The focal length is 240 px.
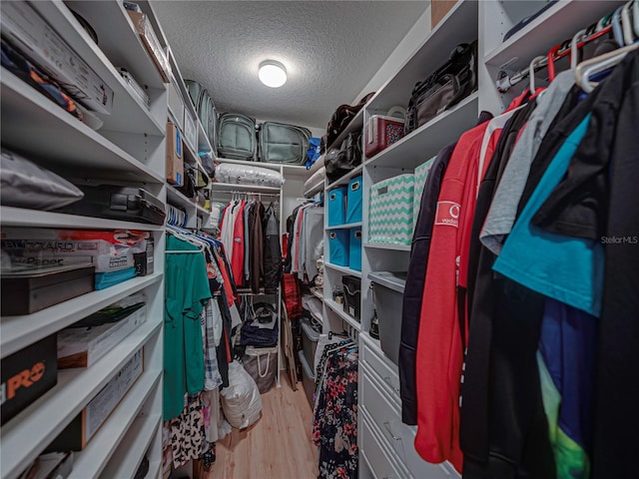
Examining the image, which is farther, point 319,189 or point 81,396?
point 319,189

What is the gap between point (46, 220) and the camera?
1.44 ft

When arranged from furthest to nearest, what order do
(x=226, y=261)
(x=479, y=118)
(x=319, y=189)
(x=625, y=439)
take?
(x=319, y=189)
(x=226, y=261)
(x=479, y=118)
(x=625, y=439)

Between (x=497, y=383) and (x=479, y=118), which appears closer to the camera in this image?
(x=497, y=383)

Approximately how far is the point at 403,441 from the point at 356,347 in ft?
1.95

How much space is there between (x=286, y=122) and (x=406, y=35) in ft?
4.77

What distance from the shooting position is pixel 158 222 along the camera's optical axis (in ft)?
2.94

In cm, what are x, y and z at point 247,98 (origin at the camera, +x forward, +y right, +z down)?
(218, -66, -129)

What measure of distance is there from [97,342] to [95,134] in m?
0.58

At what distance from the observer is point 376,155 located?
1.16m

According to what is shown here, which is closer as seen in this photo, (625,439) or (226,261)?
(625,439)

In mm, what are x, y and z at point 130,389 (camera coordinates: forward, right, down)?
(874, -692, 549)

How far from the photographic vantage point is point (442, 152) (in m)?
0.65

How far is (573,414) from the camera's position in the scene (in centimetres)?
35

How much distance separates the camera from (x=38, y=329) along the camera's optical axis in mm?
424

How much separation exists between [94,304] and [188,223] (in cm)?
124

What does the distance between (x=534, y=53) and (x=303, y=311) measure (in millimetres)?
2341

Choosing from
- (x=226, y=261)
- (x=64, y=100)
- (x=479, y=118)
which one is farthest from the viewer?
(x=226, y=261)

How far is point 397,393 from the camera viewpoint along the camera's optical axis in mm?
891

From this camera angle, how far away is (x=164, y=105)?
3.17ft

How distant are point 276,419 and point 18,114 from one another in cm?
223

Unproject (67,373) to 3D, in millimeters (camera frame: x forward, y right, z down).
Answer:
(635, -670, 357)

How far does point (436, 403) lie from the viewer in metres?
0.54
